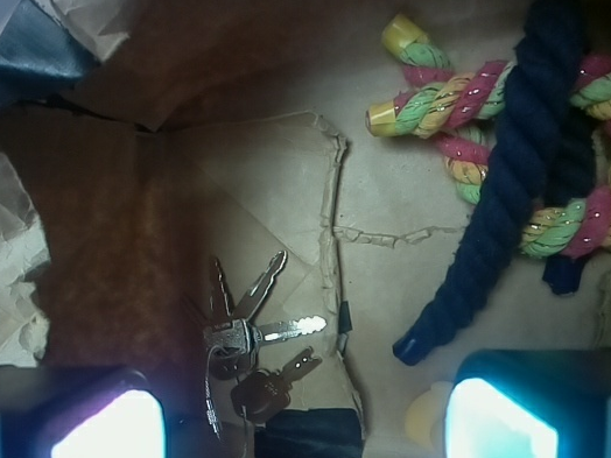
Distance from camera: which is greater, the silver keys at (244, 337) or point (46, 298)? The silver keys at (244, 337).
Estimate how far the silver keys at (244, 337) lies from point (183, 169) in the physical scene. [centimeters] 8.9 cm.
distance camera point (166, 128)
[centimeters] 18.8 cm.
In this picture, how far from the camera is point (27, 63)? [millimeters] 83 mm.
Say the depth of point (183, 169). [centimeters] 19.2 cm.
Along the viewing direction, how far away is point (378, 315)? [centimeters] 16.6 cm.
